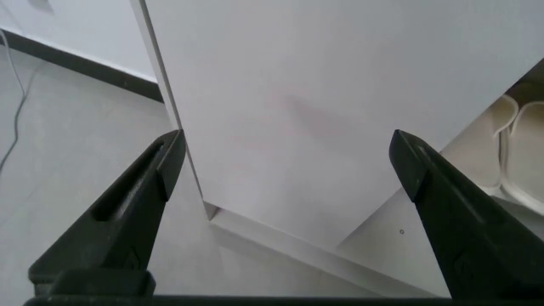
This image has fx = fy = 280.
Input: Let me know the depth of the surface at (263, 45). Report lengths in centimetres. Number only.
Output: 23.3
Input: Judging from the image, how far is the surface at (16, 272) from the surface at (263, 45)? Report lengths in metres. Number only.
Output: 0.770
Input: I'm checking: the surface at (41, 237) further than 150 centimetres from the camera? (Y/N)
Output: N.
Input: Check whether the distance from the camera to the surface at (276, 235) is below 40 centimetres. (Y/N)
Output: N.
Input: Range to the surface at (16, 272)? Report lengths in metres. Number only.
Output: 0.618
